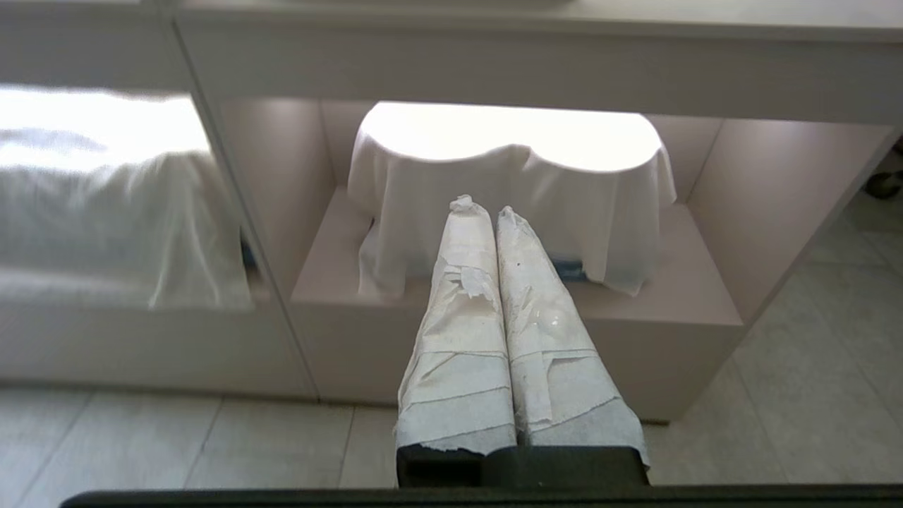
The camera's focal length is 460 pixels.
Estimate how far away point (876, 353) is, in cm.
125.9
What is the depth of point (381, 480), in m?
1.00
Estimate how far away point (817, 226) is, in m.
0.65
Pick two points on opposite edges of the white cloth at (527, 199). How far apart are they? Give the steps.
True span ≈ 59.1 cm
Opposite edges: (350, 199), (674, 199)
Apparent span = 674 − 350 = 324 px
